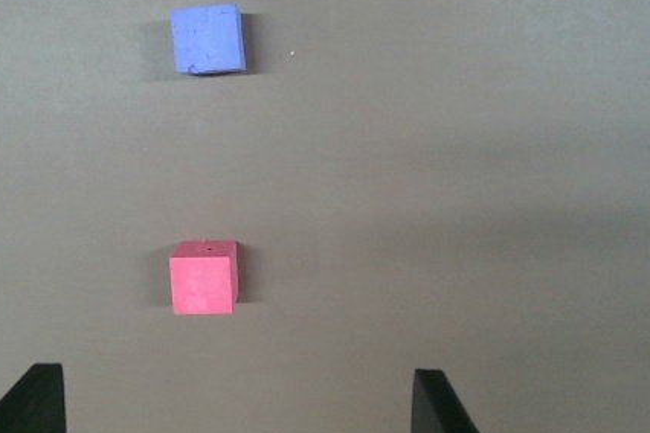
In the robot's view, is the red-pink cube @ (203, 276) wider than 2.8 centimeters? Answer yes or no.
yes

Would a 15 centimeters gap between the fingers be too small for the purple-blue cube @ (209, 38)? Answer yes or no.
no

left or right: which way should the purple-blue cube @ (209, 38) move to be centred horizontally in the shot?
right

